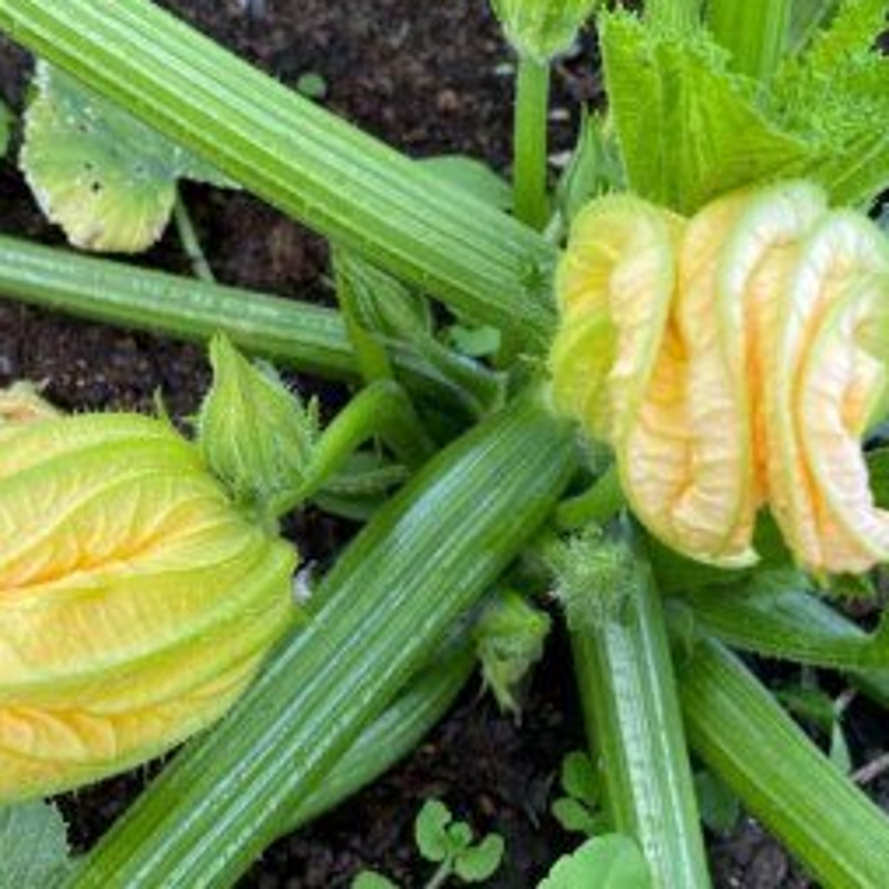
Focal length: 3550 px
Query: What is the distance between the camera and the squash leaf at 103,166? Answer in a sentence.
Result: The image puts the squash leaf at 103,166 at a depth of 76.1 centimeters.
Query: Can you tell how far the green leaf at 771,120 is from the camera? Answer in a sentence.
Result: The green leaf at 771,120 is at a depth of 55.6 centimeters.
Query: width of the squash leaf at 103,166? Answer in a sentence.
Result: The estimated width of the squash leaf at 103,166 is 3.9 centimeters.
